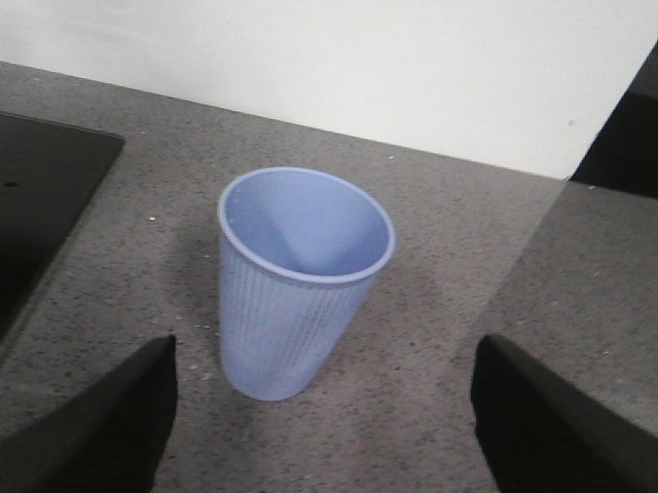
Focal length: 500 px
Is the breadth of the light blue ribbed cup smaller than 40 millimetres? Yes or no?
Answer: No
Say the depth of the light blue ribbed cup. Roughly is fine. Tell me briefly.
Answer: Estimated at 198 millimetres.
Looking at this picture, how long is the light blue ribbed cup? Roughly is fine. Tell me briefly.
Answer: Approximately 114 millimetres.
